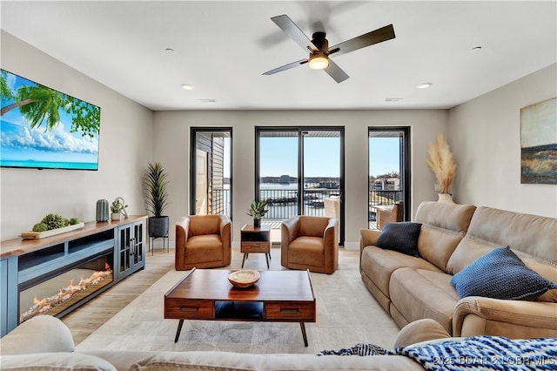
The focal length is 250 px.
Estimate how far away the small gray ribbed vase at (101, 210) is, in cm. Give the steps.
Edge pixels: (102, 199), (102, 222)
Real span ≈ 29.1 cm
Span in the image = 222 - 199 = 23 px
Depth = focal length * real span / span in the image = 250 * 29.1 / 23 = 316.3 cm
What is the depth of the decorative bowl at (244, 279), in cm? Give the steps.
Edge pixels: (227, 278), (260, 278)
Real span ≈ 28.4 cm
Span in the image = 260 - 227 = 33 px
Depth = focal length * real span / span in the image = 250 * 28.4 / 33 = 215.2 cm
